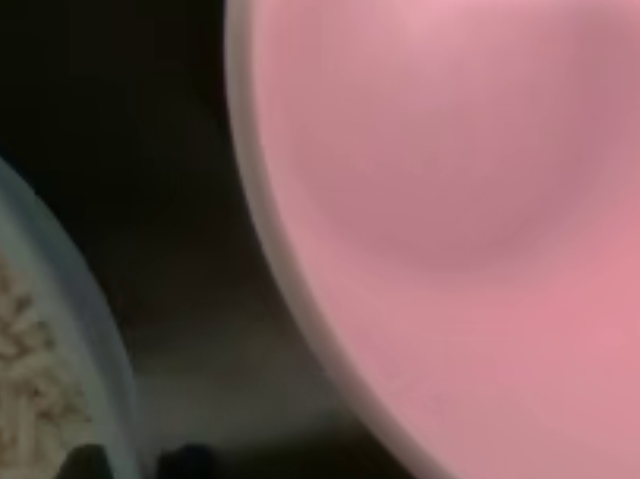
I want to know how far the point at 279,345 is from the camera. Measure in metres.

Roughly 0.149 metres from the viewpoint.

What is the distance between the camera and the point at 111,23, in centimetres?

About 14.2 centimetres.

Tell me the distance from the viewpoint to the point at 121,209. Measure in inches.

Around 5.7 inches.

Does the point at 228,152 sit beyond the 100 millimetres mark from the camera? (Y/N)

Y.

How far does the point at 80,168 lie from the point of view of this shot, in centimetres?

Roughly 14.2 centimetres.

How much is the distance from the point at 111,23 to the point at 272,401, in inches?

Around 2.3 inches.

